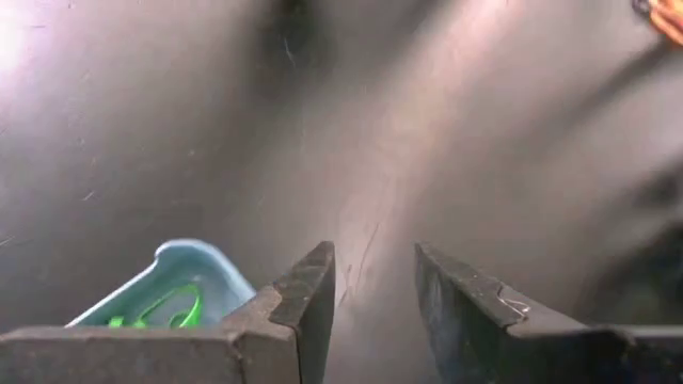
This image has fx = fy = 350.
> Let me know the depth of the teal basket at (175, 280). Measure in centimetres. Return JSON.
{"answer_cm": 22.1}
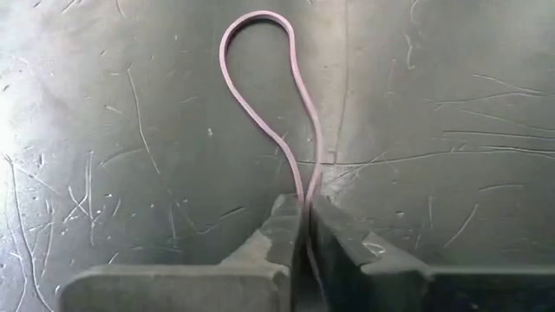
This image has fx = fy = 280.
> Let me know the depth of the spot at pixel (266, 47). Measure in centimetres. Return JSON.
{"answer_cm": 9.4}
